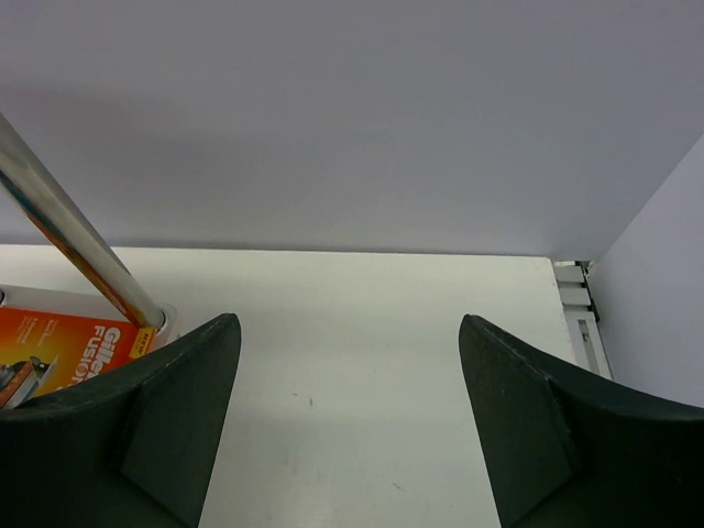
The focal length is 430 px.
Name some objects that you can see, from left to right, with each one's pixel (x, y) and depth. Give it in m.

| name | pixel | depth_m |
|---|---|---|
| orange Gillette box | [42, 353] | 0.342 |
| metal pole | [44, 201] | 0.242 |

